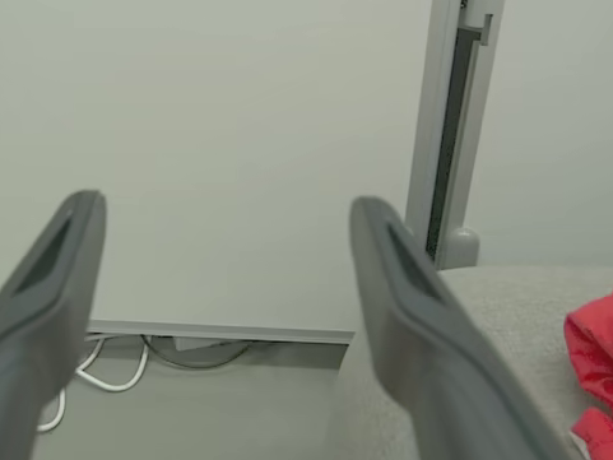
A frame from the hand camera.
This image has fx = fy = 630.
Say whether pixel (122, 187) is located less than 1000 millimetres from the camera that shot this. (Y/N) Y
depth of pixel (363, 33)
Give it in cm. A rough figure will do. Its depth is about 68 centimetres.
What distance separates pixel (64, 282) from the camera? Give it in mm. It's 81 millimetres away.
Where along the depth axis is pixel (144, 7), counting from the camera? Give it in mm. Its depth is about 655 millimetres.
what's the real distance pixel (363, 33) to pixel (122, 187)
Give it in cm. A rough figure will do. Looks like 34 centimetres.
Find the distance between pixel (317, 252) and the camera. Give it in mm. 806 millimetres or so.
